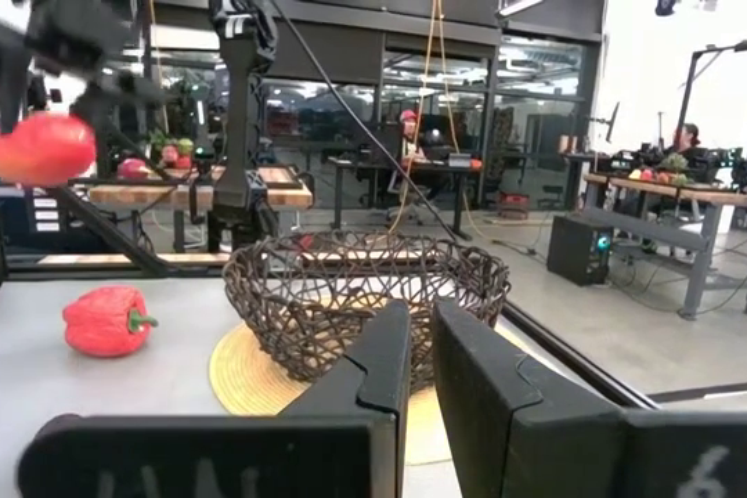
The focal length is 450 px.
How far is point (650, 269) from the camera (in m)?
3.670
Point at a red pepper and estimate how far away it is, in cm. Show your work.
Pixel: (109, 324)
Edge pixels: (89, 292), (124, 354)
Apparent size = sqrt((124 - 89)^2 + (354 - 292)^2) = 71 px
Actual size ≈ 7.8 cm
Depth = focal length * actual size / apparent size = 450 * 7.8 / 71 = 49.4 cm
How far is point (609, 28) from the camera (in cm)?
506.6
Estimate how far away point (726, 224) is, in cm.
317.7
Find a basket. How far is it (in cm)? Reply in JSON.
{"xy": [313, 282], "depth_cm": 68.3}
